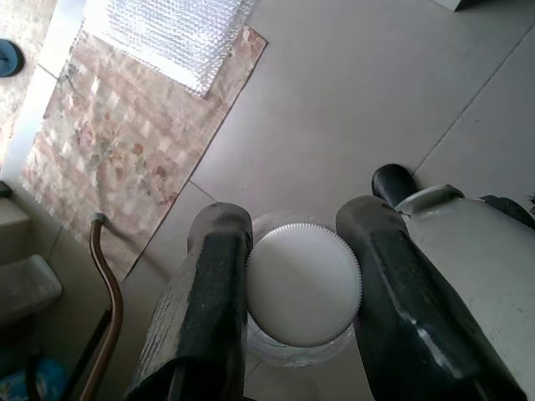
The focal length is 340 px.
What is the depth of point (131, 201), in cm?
77.1
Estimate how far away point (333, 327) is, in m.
0.072
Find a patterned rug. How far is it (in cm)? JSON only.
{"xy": [123, 138], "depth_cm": 75.4}
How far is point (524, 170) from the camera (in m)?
0.529
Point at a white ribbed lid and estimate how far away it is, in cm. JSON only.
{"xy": [303, 271], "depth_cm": 7.6}
